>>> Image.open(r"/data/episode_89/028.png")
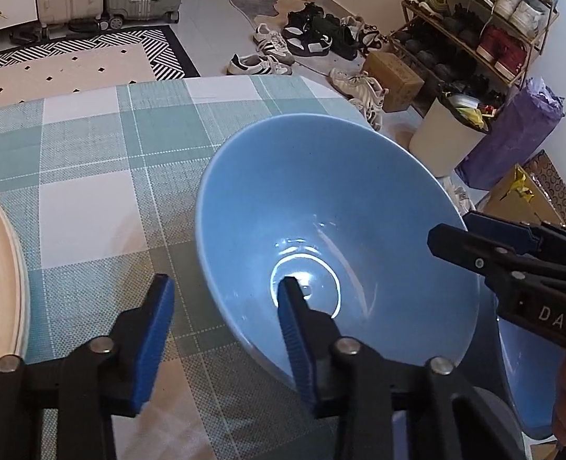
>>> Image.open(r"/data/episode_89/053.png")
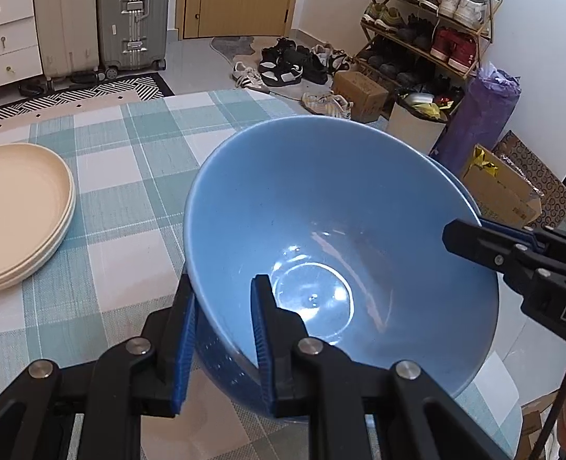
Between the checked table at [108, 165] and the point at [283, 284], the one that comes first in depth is the point at [283, 284].
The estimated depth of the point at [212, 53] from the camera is 2.3 m.
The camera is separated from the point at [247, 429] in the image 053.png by 0.3 m.
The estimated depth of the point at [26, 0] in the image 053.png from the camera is 1.0 m.
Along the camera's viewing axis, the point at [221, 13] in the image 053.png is 2.5 m out.
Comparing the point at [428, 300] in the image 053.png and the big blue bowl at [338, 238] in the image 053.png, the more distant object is the big blue bowl at [338, 238] in the image 053.png.
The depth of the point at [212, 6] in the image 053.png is 2.4 m.
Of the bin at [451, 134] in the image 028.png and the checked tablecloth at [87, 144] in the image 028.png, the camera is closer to the checked tablecloth.
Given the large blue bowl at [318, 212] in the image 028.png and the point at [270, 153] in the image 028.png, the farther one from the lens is the large blue bowl at [318, 212] in the image 028.png.
